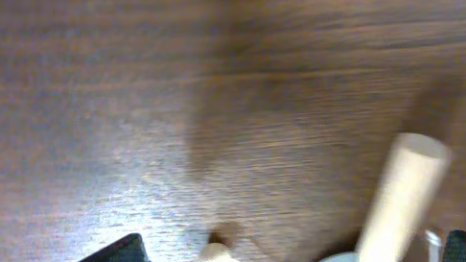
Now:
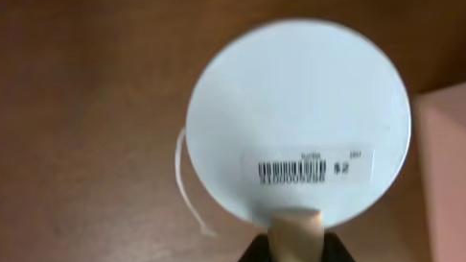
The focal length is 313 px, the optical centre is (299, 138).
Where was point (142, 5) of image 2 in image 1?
[90, 40]
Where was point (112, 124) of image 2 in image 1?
[33, 190]
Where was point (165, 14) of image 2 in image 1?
[123, 58]
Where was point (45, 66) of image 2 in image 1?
out of view
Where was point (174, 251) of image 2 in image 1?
out of view
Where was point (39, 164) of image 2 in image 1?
out of view
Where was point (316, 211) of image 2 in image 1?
moved
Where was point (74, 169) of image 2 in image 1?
out of view
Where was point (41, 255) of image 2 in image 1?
out of view
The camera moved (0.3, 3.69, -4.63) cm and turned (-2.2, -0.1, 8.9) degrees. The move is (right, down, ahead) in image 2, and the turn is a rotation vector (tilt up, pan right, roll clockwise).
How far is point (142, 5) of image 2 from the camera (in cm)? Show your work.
In image 1: (90, 40)
Lens distortion: small
Corrected for the turn = (90, 40) rotated by (2.2, 0.1, -8.9) degrees = (75, 61)
Disparity in x = 75 − 142 = -67 px
Pixels from centre = 75 − 299 = -224 px
Depth = (focal length × move right − pixels from centre × move ahead) / disparity = (313 × 0.3 − (-224) × (-4.63)) / (-67) = (93.9 − 1037.12) / (-67) = -943.22 / (-67) = 14.1 cm
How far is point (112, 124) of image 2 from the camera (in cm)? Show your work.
In image 1: (33, 190)
Lens distortion: too large to triangulate
Estimated depth ≈ 16.0 cm
